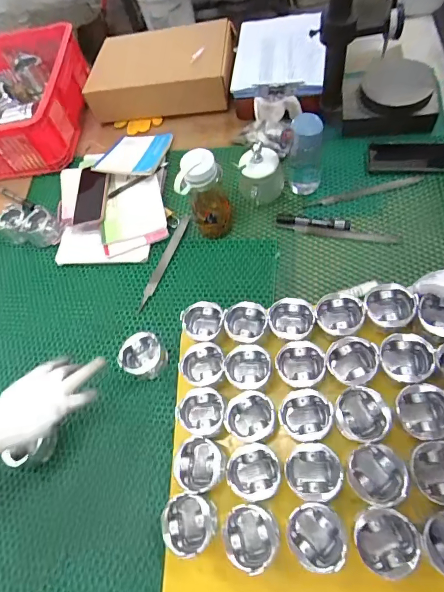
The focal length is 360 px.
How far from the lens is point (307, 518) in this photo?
0.483 meters

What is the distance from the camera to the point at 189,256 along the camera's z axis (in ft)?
2.432

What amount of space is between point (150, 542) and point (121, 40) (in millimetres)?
1147

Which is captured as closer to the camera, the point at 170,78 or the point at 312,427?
the point at 312,427

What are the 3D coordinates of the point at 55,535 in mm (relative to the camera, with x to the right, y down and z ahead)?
(-257, 369, 555)

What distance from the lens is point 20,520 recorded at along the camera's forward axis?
1.882 feet

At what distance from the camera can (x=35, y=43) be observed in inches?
38.57

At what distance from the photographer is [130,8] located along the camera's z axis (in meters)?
1.969

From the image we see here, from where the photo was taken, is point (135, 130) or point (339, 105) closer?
point (339, 105)

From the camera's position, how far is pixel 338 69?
76.6 cm

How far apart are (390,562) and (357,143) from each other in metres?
0.742

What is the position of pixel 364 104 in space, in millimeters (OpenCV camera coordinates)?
(301, -405, 762)

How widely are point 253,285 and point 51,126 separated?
590 mm

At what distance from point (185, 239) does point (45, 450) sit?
462mm

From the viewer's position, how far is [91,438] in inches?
23.82

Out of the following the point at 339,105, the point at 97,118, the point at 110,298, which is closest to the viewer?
the point at 110,298

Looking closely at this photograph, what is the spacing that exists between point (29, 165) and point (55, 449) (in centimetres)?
68.3

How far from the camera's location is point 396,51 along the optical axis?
38.13 inches

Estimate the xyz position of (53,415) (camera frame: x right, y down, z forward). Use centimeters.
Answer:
(-23.8, 16.8, 50.9)

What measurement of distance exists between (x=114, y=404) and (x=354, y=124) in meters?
0.743

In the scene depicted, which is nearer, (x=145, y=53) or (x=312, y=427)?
(x=312, y=427)

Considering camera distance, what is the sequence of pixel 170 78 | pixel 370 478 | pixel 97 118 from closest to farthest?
pixel 370 478, pixel 97 118, pixel 170 78

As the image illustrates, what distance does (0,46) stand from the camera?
3.272 feet
